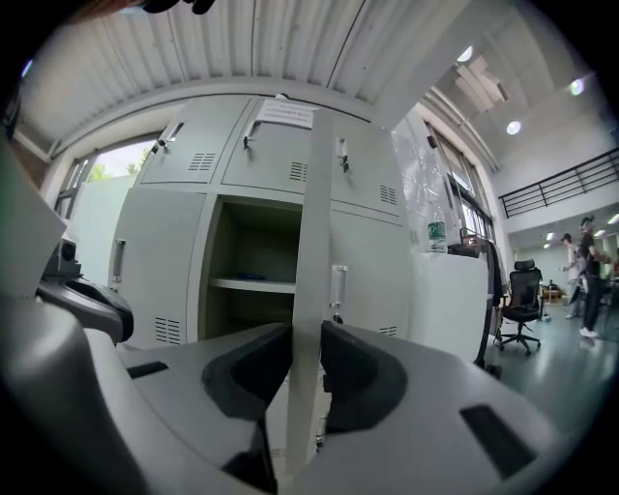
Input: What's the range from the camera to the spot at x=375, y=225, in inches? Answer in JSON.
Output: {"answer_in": 15.8}
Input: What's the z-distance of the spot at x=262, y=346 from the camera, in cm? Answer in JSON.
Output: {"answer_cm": 6.8}
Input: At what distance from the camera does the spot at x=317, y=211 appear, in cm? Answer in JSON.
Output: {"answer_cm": 10.9}
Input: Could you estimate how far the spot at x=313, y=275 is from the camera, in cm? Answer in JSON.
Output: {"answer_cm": 10.3}
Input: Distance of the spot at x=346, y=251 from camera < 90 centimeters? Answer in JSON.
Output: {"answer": true}
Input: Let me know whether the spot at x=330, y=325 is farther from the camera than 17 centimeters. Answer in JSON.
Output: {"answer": false}
